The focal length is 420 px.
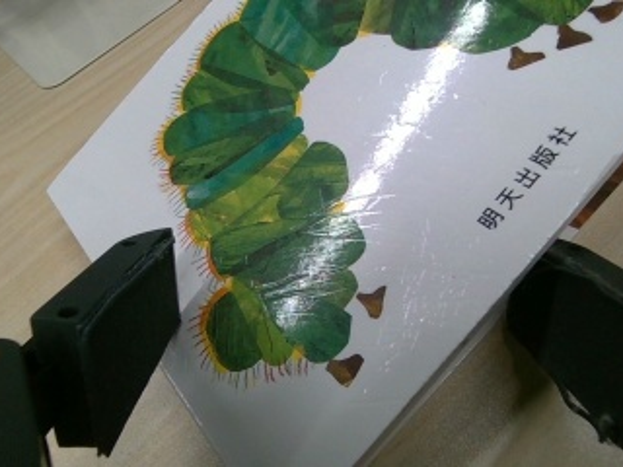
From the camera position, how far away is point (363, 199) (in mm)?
85

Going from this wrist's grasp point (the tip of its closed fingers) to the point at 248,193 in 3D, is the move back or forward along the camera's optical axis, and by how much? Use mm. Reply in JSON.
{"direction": "back", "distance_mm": 18}

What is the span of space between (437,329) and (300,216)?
0.035 metres

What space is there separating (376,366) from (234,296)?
1.27 inches

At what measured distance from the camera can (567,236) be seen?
0.366ft

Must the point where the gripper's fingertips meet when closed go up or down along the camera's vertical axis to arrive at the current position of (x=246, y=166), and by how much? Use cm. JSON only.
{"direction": "up", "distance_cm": 2.3}

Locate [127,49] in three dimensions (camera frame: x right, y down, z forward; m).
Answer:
(-0.091, -0.091, 0.208)

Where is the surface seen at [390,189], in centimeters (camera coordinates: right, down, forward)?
(1.5, -0.9, 8.3)

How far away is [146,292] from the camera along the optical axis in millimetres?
77

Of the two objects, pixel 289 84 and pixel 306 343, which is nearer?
pixel 306 343

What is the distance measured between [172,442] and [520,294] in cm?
8.9

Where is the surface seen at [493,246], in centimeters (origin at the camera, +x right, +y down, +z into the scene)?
(3.2, 0.2, 7.3)

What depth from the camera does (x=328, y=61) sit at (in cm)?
9.9

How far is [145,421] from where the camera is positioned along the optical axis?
0.109 m

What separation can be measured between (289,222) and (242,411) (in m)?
0.038

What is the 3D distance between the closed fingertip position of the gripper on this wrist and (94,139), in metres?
0.090

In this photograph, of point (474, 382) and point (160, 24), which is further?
point (160, 24)

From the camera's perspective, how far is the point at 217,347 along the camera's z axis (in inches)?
3.35

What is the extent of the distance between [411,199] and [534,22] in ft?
0.141

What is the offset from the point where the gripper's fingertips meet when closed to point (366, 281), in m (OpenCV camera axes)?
(0.001, 0.001, -0.035)

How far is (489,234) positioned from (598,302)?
2.0 centimetres

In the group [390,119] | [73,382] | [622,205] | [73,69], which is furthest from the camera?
[73,69]

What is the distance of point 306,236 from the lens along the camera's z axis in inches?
3.39

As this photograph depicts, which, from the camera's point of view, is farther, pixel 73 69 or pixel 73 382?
pixel 73 69

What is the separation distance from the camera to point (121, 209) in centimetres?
11.2

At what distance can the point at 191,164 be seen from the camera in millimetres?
105

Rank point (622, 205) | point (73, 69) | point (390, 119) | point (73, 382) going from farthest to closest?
point (73, 69) > point (622, 205) > point (390, 119) > point (73, 382)
